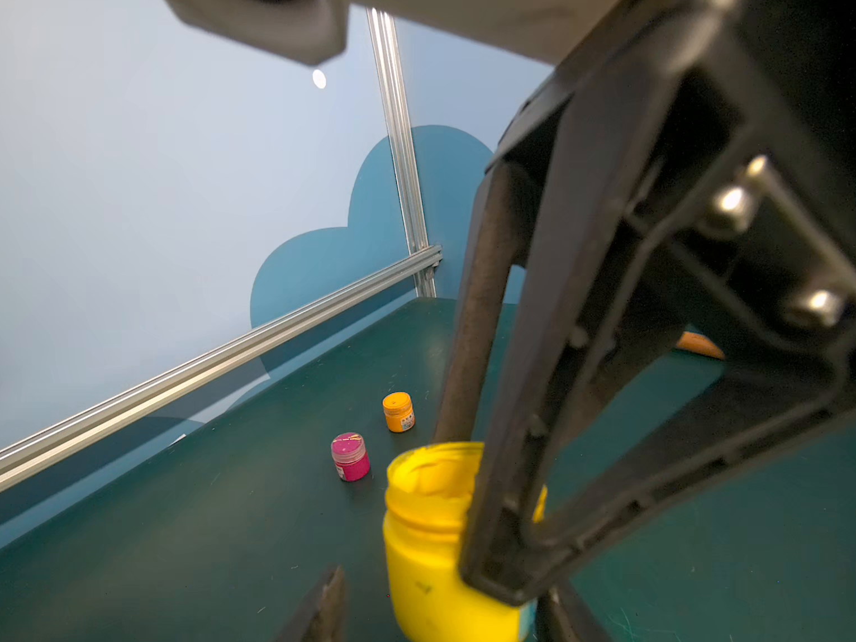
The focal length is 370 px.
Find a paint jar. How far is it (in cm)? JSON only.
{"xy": [348, 445], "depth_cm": 36.3}
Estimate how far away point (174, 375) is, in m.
0.472
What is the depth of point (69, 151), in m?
0.392
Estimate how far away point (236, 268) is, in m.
0.542
